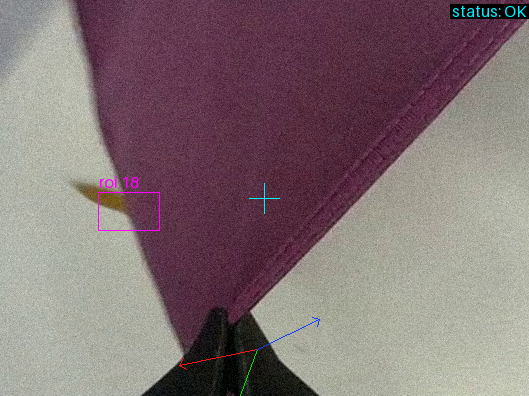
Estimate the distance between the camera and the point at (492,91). 408 millimetres
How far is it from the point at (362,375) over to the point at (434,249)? 98 millimetres
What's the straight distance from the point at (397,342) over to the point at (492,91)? 173 millimetres
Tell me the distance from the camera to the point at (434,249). 410 millimetres
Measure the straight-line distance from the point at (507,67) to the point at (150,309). 314 millimetres
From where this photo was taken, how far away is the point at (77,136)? 553 millimetres
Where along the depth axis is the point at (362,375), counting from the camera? 419 millimetres
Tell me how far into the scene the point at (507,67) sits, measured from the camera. 406 millimetres
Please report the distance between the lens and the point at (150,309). 499 millimetres
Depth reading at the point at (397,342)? 413 millimetres
